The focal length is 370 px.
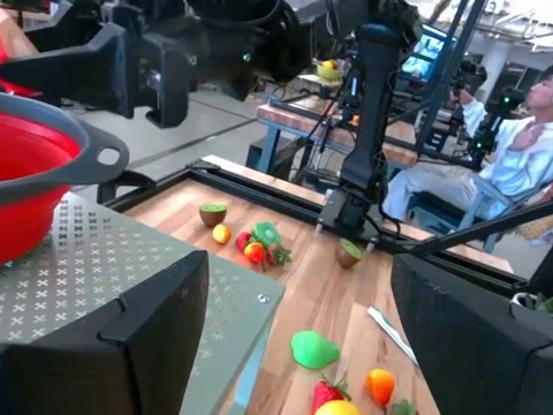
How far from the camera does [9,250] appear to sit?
0.233m

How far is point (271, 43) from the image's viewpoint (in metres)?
0.354

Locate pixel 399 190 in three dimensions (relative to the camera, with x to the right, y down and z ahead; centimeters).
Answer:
(69.3, -9.4, 212.8)

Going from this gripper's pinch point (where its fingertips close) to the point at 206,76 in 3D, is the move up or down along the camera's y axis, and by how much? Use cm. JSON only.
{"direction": "up", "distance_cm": 13.4}

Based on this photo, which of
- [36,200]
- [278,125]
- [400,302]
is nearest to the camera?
[400,302]

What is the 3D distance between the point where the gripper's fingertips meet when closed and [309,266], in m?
0.527

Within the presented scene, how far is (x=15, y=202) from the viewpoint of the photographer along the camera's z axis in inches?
7.81

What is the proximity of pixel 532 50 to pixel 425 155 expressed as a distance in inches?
103.45

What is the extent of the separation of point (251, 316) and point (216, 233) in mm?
367

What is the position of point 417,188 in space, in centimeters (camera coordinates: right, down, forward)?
(78.4, -10.6, 209.2)

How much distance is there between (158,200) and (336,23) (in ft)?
1.479

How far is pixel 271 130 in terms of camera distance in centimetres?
184.9

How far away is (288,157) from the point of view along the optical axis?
243.5 centimetres

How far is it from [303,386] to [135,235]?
246 millimetres

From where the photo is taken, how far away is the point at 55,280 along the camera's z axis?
0.810 ft

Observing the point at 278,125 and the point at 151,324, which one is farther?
the point at 278,125

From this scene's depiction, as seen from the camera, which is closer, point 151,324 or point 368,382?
point 151,324

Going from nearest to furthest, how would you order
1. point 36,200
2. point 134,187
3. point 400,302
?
point 400,302
point 36,200
point 134,187

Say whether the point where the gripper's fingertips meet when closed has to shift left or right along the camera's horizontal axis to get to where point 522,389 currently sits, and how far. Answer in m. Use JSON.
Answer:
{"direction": "right", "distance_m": 0.033}

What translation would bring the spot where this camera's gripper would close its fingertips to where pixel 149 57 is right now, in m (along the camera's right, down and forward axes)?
(-0.089, -0.116, 0.127)

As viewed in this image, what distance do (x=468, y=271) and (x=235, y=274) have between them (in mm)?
591

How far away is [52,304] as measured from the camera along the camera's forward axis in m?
0.226

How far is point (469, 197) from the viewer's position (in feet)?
6.619

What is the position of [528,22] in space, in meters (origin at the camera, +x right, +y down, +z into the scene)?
(2.354, -1.730, 3.528)

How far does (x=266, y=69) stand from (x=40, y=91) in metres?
0.207

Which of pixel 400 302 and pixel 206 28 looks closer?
pixel 400 302

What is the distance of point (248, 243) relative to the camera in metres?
0.608
